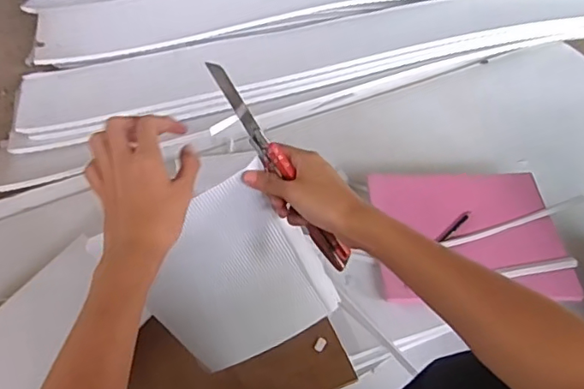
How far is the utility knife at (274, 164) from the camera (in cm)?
47.5
